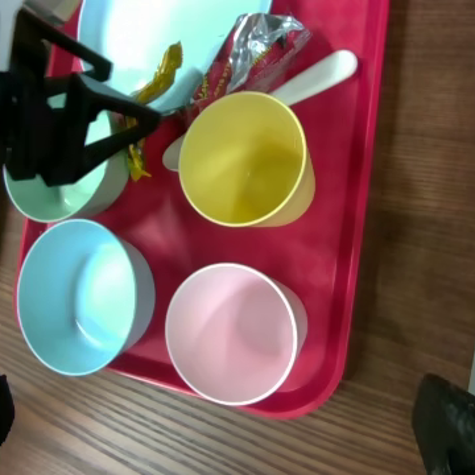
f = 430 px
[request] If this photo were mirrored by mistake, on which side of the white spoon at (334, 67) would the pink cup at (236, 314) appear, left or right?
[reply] right
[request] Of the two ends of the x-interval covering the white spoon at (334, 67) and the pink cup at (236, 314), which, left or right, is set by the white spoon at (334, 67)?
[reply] right
